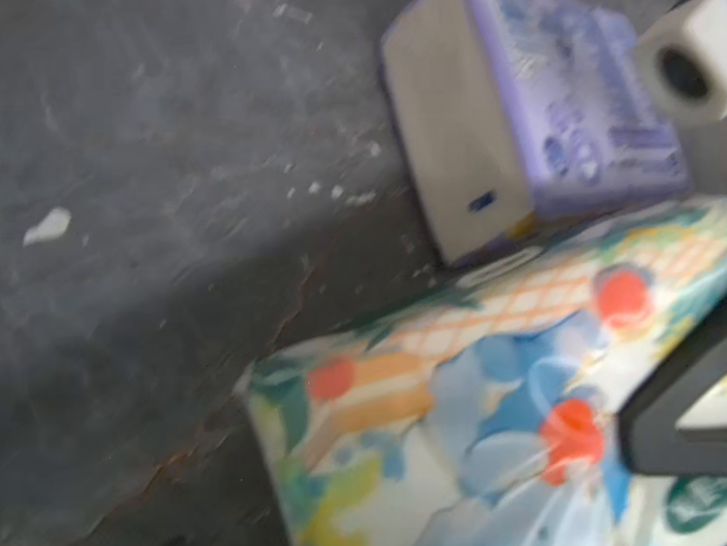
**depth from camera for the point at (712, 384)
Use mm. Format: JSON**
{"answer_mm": 134}

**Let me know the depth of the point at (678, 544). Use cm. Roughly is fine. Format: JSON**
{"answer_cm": 14}

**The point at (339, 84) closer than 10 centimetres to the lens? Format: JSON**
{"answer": false}

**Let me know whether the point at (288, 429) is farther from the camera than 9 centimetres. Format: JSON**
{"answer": true}

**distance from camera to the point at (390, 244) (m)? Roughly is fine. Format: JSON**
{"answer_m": 0.23}

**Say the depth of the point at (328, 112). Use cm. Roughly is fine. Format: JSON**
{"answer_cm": 23}

